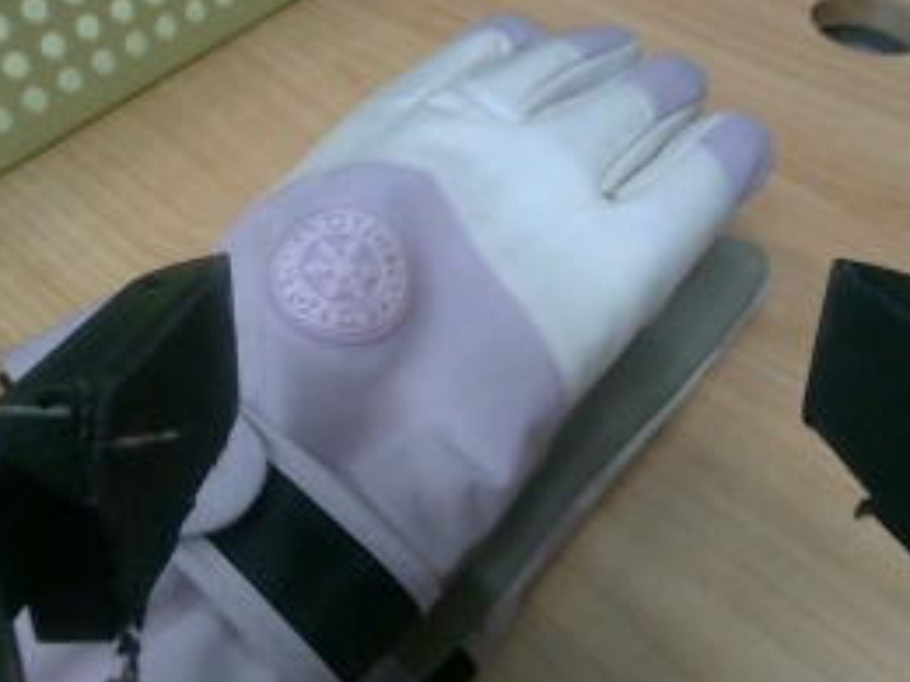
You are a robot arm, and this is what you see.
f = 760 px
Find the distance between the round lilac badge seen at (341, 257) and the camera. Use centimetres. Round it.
15 centimetres
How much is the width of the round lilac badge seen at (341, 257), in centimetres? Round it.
3 centimetres
